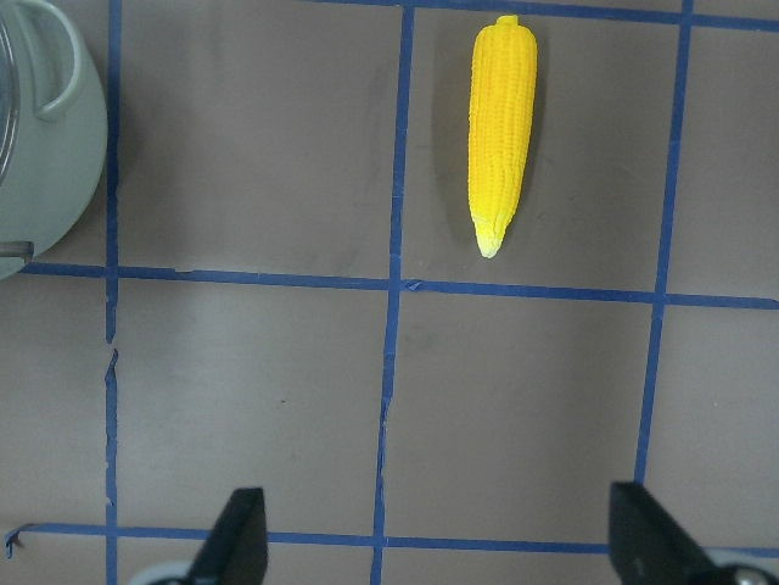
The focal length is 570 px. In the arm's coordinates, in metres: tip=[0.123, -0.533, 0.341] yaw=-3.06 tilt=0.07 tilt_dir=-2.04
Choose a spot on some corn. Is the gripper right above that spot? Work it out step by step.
Corn: at (504, 49)
Where the gripper would land: (396, 341)
Gap right in the image ≈ 0.088 m
Gap up in the image ≈ 0.231 m
Image right, in the arm's axes = (cos(yaw), sin(yaw)) = (cos(-3.06), sin(-3.06)) = (-0.997, -0.082)
Image up, in the arm's axes = (-sin(yaw), cos(yaw)) = (0.082, -0.997)
Move = gap right × image right + gap up × image up = 0.088 × (-0.997, -0.082) + 0.231 × (0.082, -0.997) = (-0.069, -0.238) m
Target = tip + move = (0.123, -0.533) + (-0.069, -0.238) = (0.054, -0.771) m
Length of the move = √((-0.069)² + (-0.238)²) = 0.248 m
Lined up (within 0.02 m)? 0.248 ≥ 0.02, so no
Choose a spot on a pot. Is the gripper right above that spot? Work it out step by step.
Pot: at (52, 102)
Where the gripper would land: (396, 341)
Gap right in the image ≈ -0.216 m
Gap up in the image ≈ 0.174 m
Image right, in the arm's axes = (cos(yaw), sin(yaw)) = (cos(-3.06), sin(-3.06)) = (-0.997, -0.082)
Image up, in the arm's axes = (-sin(yaw), cos(yaw)) = (0.082, -0.997)
Move = gap right × image right + gap up × image up = -0.216 × (-0.997, -0.082) + 0.174 × (0.082, -0.997) = (0.230, -0.156) m
Target = tip + move = (0.123, -0.533) + (0.230, -0.156) = (0.353, -0.689) m
Length of the move = √(0.230² + (-0.156)²) = 0.278 m
Lined up (within 0.02 m)? 0.278 ≥ 0.02, so no
